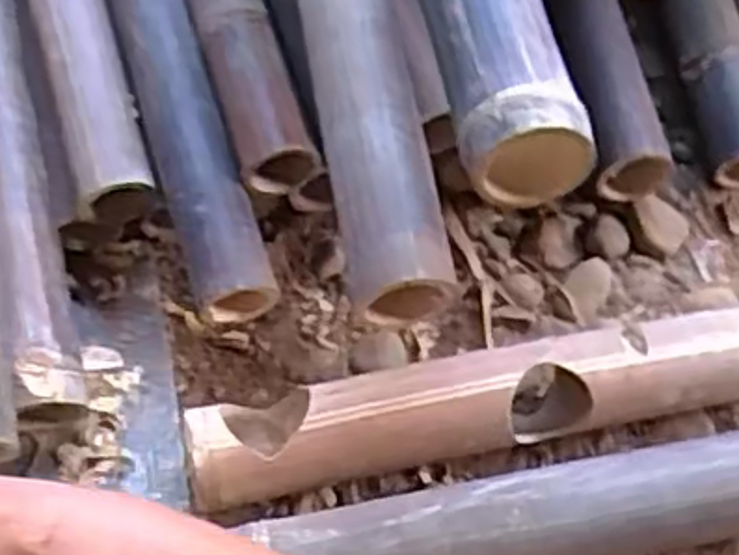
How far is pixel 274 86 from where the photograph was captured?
2.634 feet

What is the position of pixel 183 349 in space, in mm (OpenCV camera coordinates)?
(-145, 57, 822)

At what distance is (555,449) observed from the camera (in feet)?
2.545

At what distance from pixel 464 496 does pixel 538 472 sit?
56 millimetres

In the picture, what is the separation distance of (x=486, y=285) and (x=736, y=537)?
0.267 m

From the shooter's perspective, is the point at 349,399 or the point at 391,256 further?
the point at 349,399

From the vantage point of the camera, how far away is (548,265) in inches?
34.33

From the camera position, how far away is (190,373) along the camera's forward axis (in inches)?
32.08

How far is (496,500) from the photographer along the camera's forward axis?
2.274ft

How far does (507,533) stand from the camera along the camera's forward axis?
2.239 feet

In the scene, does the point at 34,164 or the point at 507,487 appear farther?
the point at 34,164

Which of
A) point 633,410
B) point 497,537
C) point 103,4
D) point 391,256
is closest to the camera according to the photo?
point 391,256

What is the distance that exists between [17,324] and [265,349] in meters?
0.187

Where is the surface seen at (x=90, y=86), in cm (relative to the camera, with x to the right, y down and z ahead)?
(-21.4, -14.6, 81.7)

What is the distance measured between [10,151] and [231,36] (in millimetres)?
189

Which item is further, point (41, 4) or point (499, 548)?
point (41, 4)

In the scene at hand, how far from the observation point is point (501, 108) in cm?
53.3

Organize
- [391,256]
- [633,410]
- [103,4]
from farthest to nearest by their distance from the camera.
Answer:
[103,4]
[633,410]
[391,256]

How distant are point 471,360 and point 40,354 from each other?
11.98 inches

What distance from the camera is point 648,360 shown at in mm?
752

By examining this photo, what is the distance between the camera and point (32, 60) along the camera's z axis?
83.2 cm

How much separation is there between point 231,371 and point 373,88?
28.3 centimetres

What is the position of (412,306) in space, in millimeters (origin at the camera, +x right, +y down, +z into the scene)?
(24, 17, 593)
